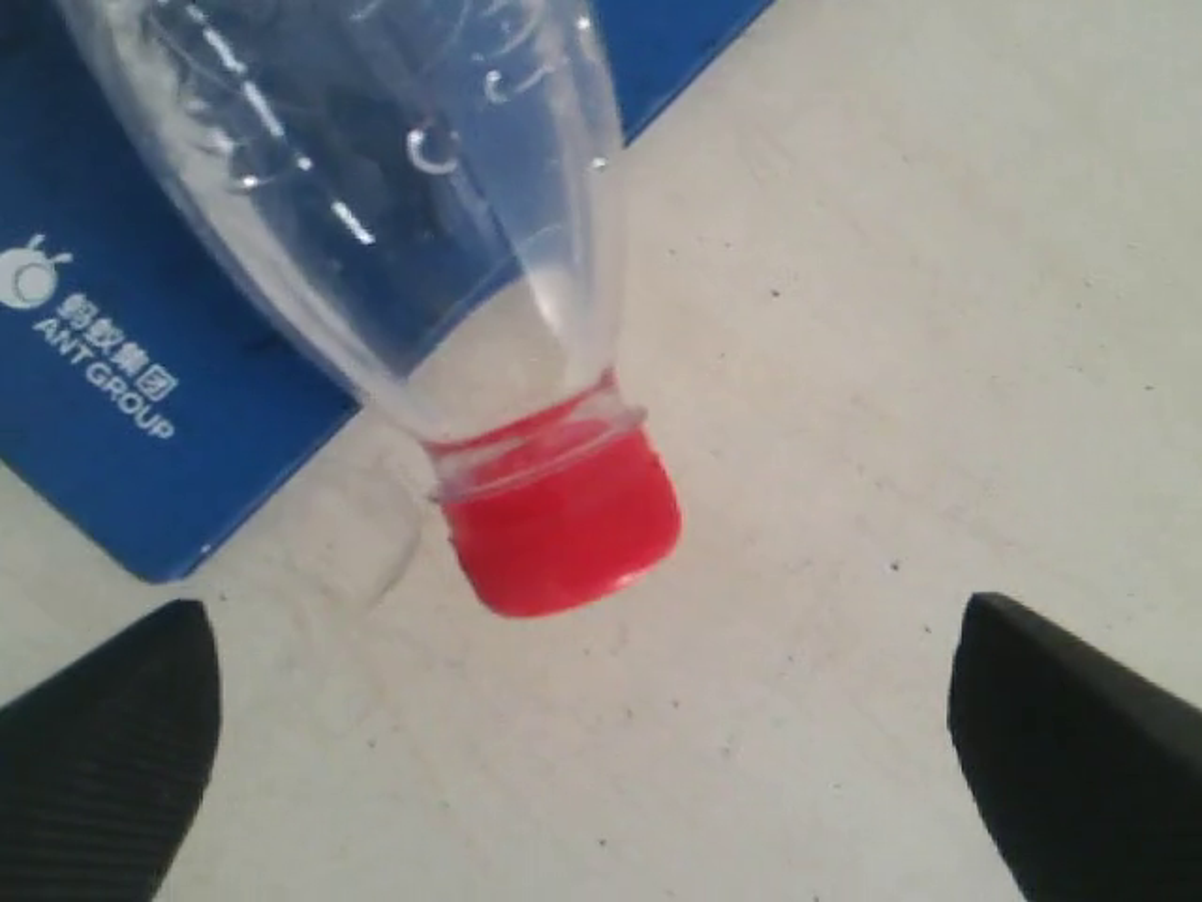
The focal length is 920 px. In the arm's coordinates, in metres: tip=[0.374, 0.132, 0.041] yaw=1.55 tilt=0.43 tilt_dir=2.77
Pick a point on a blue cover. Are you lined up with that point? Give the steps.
Blue cover: pixel (160, 412)
Spot straight below the gripper: (547, 596)
Gap right in the image: about -0.064 m
Gap up in the image: about 0.032 m
Image right, in the arm's axes = (cos(yaw), sin(yaw)) = (cos(1.55), sin(1.55)) = (0.021, 1.000)
Image up, in the arm's axes = (-sin(yaw), cos(yaw)) = (-1.000, 0.021)
Move = gap right * image right + gap up * image up = -0.064 * (0.021, 1.000) + 0.032 * (-1.000, 0.021) = (-0.033, -0.063) m
Target = tip + move = (0.374, 0.132) + (-0.033, -0.063) = (0.341, 0.069) m
Length of the move = sqrt((-0.033)^2 + (-0.063)^2) = 0.071 m
Lined up (within 0.02 m)? 0.071 >= 0.02, so no
